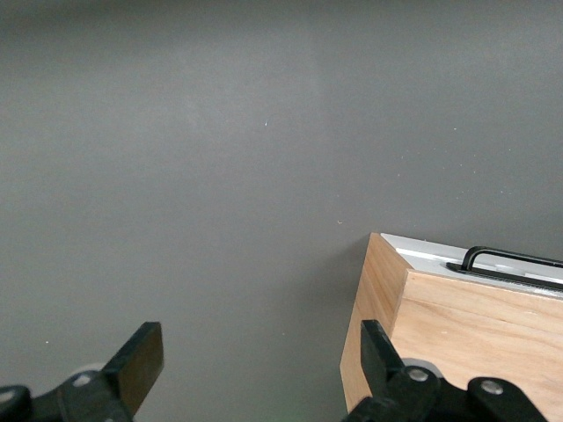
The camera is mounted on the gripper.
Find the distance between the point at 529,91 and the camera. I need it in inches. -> 21.0
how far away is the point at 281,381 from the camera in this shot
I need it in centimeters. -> 63.0
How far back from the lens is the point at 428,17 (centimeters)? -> 52.2
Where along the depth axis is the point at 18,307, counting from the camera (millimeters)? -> 632
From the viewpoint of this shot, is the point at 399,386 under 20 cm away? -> Yes
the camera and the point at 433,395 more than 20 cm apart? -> No
